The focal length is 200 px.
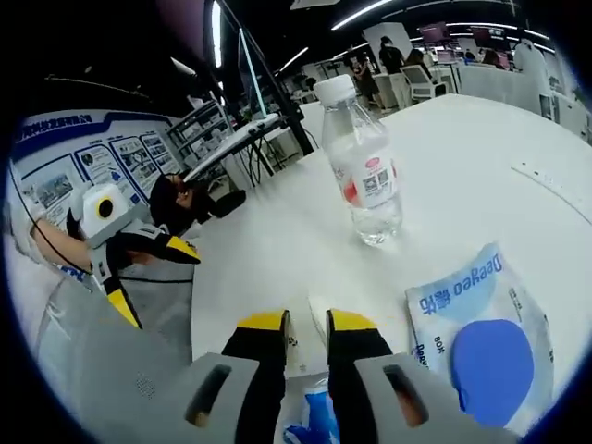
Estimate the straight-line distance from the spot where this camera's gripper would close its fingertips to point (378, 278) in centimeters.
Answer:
8.4

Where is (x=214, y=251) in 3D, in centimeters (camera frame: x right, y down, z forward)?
(-18.3, 5.3, 36.2)

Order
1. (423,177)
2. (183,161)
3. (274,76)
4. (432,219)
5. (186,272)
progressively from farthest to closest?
(183,161) → (274,76) → (186,272) → (423,177) → (432,219)

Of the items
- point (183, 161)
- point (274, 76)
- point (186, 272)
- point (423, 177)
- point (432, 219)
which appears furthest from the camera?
point (183, 161)

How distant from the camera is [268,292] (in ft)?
0.752

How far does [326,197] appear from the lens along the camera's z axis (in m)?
0.331

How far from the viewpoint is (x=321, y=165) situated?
44.1cm

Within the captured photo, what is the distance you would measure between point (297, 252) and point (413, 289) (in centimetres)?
15.8

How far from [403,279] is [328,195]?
20.1cm

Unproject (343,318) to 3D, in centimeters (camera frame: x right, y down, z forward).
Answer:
(2.0, 4.8, 9.0)

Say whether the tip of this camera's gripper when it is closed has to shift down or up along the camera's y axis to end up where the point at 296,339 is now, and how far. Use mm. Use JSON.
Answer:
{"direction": "down", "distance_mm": 58}

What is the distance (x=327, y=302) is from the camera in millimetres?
188

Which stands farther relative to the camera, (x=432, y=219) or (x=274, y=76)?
(x=274, y=76)

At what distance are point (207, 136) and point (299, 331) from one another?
500.3cm

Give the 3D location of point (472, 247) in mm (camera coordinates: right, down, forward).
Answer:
(177, 24, 150)

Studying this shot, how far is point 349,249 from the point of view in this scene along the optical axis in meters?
0.228

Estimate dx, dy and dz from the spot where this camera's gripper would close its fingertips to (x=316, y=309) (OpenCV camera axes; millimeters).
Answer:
(1, 31, 57)

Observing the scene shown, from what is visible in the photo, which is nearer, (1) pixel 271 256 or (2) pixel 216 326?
(2) pixel 216 326

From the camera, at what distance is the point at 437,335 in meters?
0.108

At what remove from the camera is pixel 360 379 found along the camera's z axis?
46 millimetres

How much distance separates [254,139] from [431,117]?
50.3 centimetres

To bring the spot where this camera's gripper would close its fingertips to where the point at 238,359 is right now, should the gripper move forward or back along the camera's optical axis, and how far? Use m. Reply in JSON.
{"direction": "back", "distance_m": 0.068}

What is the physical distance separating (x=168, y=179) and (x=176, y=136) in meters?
3.312

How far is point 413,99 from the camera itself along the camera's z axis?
2.185 m

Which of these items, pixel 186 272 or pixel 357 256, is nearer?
pixel 357 256

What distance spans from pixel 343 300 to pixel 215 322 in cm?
17.6

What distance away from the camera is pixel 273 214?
364 millimetres
